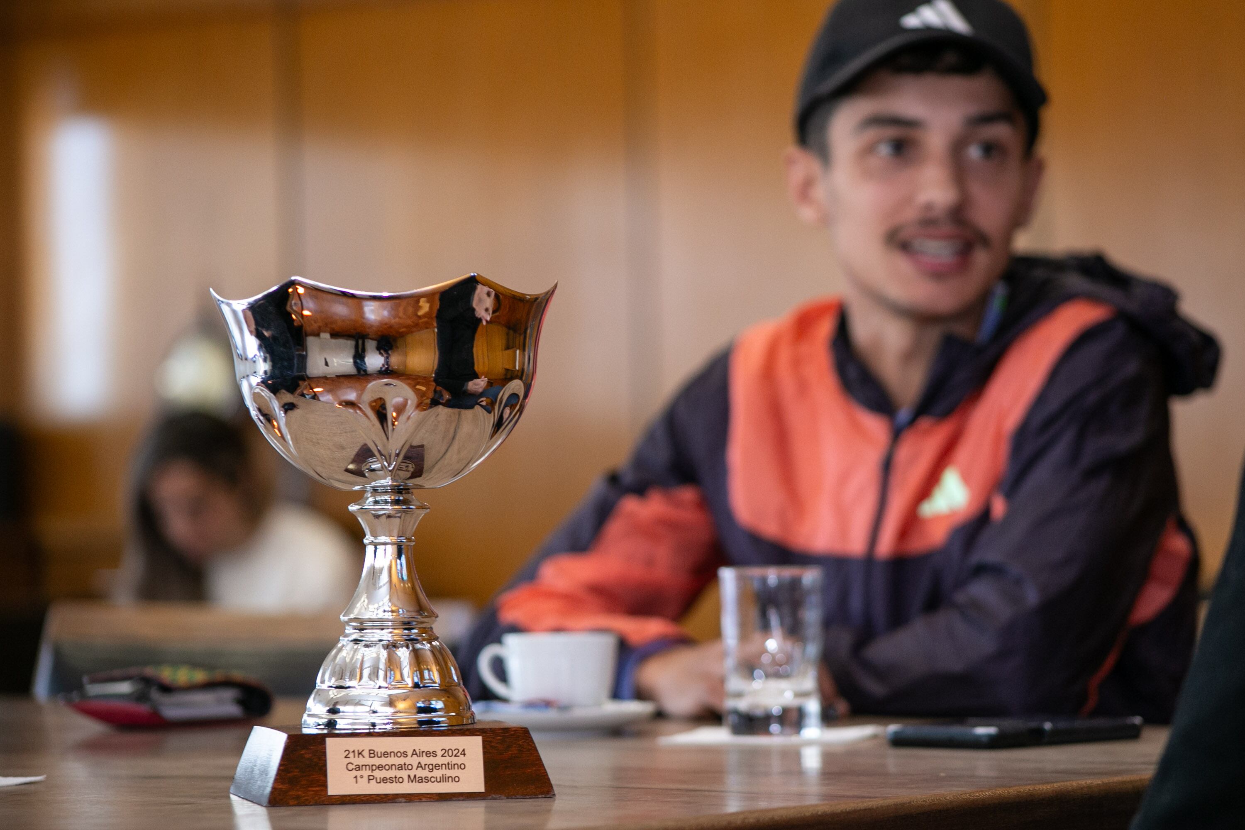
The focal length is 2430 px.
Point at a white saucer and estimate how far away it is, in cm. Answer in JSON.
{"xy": [568, 714], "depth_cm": 154.7}
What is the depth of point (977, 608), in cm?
176.4
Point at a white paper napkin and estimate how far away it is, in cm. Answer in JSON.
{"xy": [770, 740], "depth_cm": 151.6}
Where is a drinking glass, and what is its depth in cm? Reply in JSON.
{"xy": [772, 648], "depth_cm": 159.0}
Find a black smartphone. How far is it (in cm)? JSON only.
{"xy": [1011, 733], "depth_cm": 144.2}
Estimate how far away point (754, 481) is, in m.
2.049
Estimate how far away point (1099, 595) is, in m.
1.788
